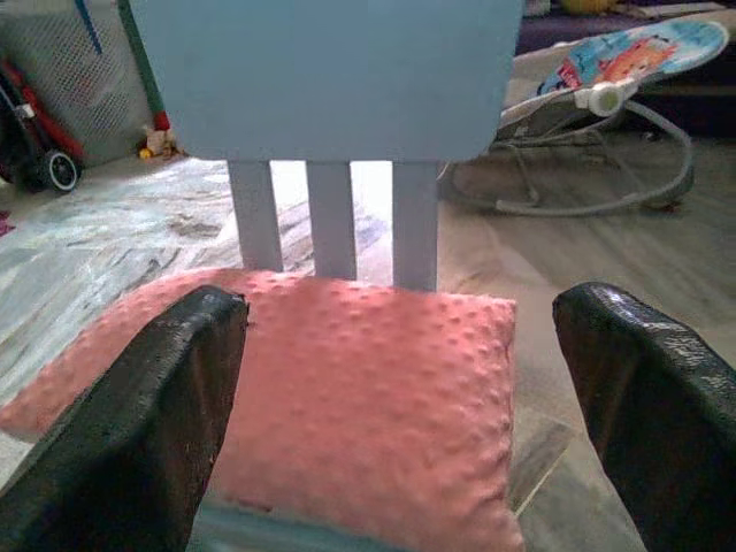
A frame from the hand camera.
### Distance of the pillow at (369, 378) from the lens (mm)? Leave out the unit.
359

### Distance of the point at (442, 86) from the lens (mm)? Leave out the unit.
419

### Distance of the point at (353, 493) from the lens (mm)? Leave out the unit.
306

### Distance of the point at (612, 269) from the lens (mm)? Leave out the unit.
990

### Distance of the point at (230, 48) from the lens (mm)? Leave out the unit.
446

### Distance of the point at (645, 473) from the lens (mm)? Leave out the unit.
74

